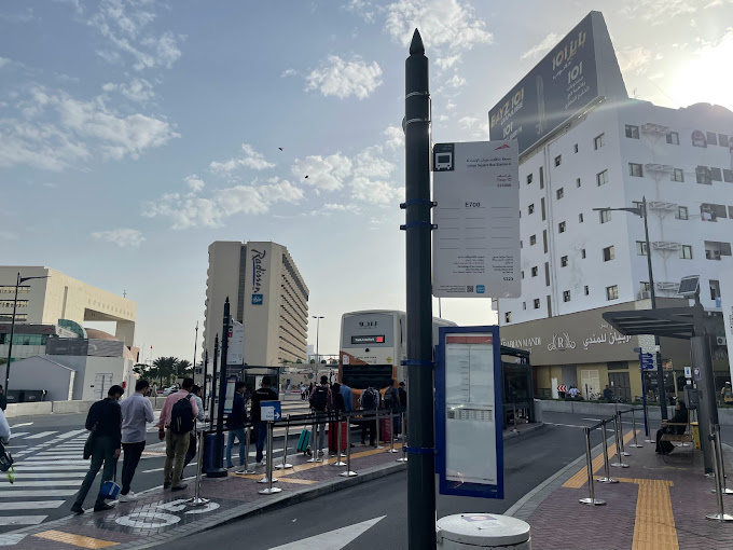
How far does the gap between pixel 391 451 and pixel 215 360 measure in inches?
207

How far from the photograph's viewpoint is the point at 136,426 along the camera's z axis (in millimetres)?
9320

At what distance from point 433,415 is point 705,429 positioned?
1026 cm

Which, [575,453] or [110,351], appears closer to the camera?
[575,453]

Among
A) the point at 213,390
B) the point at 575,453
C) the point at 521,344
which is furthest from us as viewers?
the point at 521,344

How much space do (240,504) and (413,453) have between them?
586cm

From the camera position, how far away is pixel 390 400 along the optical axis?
16453 millimetres

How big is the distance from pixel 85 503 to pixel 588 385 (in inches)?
1608

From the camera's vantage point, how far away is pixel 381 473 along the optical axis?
37.7ft

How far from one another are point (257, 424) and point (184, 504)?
12.1 feet

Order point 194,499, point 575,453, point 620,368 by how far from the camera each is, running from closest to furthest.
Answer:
point 194,499 < point 575,453 < point 620,368

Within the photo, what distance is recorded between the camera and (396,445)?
15.8 m

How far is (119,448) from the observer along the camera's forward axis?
28.7 feet

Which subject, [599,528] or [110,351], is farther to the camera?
[110,351]

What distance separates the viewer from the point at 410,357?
369 cm

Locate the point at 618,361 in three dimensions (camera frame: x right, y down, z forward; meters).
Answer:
(18.45, 6.36, 40.31)

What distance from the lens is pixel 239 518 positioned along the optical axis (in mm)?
7844

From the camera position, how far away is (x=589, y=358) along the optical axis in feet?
137

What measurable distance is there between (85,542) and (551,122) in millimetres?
54719

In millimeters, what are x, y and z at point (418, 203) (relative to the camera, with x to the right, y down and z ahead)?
(370, -507, 3889)

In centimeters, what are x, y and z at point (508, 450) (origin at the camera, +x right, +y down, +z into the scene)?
(417, 515, 1619)

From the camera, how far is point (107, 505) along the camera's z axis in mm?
8469

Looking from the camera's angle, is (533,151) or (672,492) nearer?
(672,492)
